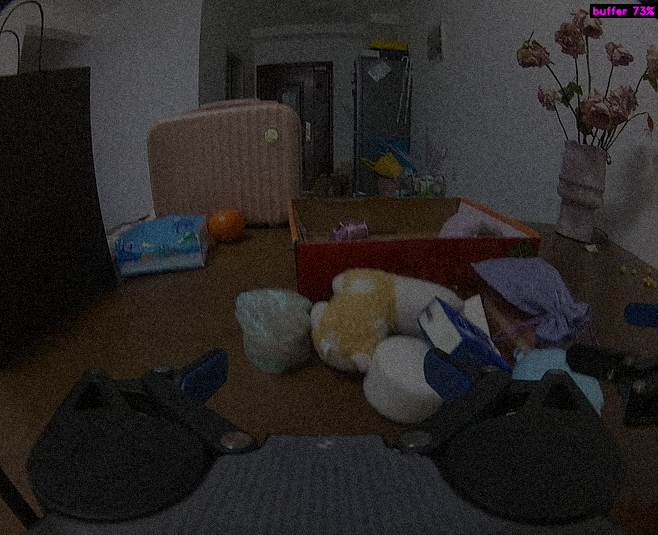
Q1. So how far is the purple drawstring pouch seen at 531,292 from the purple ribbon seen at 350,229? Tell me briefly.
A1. Estimated: 8.5 inches.

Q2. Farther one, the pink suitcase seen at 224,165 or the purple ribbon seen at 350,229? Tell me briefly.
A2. That would be the pink suitcase.

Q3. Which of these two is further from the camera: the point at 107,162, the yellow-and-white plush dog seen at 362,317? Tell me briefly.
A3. Farther: the point at 107,162

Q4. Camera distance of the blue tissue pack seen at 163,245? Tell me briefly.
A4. 15.1 inches from the camera.

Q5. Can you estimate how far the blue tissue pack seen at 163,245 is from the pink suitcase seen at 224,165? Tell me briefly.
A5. Roughly 8.4 inches.

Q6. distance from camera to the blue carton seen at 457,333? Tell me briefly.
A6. It's about 7.1 inches away.

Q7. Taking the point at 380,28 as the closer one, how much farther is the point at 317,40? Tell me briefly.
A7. The point at 317,40 is 34.3 inches farther back.

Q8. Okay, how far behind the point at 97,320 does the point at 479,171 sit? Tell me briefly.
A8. I'd say 47.9 inches.

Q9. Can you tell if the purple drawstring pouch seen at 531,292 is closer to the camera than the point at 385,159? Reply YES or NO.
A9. YES

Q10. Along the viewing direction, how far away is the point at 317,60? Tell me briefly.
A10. The camera is 151.4 inches from the point at 317,60.

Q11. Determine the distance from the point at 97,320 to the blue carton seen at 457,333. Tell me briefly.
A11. Estimated: 14.7 inches.

